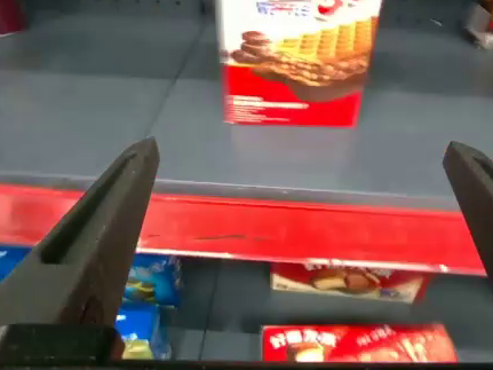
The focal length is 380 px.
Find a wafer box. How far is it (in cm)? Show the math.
Location: (300, 32)
Opposite edges: (219, 42), (374, 42)
Size in the image = 374 - 219 = 155 px
Physical size ≈ 10.3 cm
Depth = focal length * physical size / size in the image = 380 * 10.3 / 155 = 25.3 cm
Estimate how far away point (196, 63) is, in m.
0.372
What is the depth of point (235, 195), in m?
0.244
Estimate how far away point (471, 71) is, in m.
0.382
